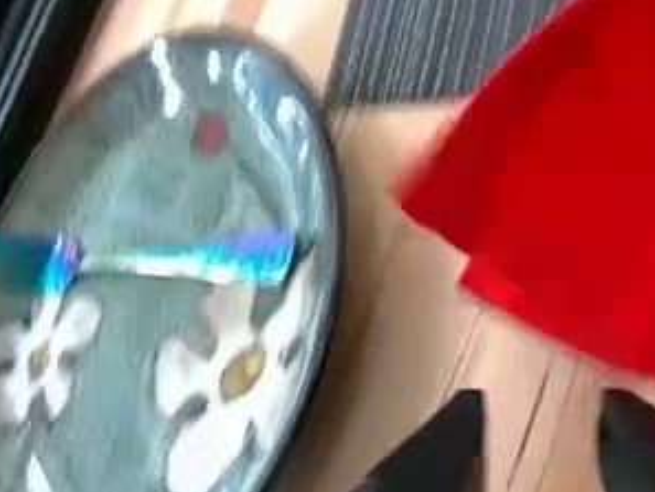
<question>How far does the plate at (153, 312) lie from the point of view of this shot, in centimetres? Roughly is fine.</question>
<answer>It's 28 cm away.</answer>
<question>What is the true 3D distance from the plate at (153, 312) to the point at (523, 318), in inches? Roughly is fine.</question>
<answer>Around 6 in.</answer>
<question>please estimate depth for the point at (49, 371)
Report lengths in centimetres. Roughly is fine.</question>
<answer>Depth: 31 cm.</answer>
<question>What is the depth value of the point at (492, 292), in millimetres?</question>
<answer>Somewhere near 194 mm.</answer>
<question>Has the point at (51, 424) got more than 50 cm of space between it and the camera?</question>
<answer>No.</answer>
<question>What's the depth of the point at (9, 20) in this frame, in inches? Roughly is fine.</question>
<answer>The point at (9, 20) sits about 98 in away.</answer>
